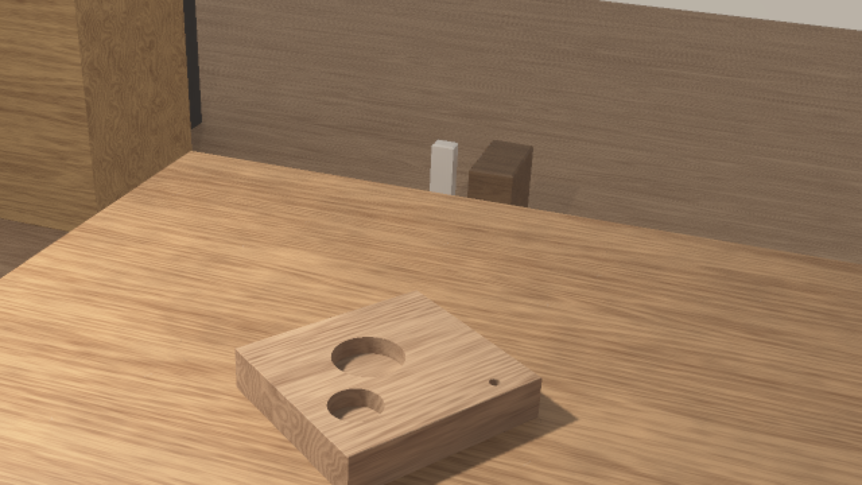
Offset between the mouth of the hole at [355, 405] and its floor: 14 mm
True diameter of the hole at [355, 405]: 38 mm
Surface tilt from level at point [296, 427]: 90°
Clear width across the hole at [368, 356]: 53 mm
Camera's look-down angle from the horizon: 26°
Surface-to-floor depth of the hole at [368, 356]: 14 mm
